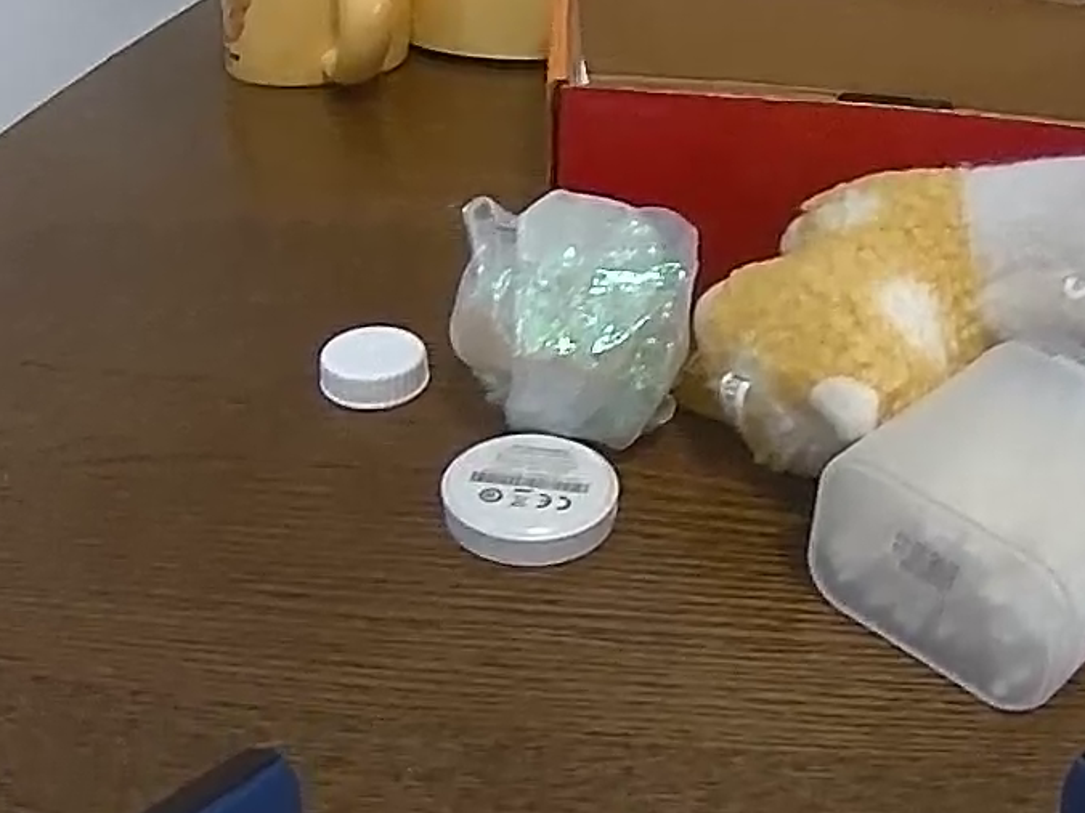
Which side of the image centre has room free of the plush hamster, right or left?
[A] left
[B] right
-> A
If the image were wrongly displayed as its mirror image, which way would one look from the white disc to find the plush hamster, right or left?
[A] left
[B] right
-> A
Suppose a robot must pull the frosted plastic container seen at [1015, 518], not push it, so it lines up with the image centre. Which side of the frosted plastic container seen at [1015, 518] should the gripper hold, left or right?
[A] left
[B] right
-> A
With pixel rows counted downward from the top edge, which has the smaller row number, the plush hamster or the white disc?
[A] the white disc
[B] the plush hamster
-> B
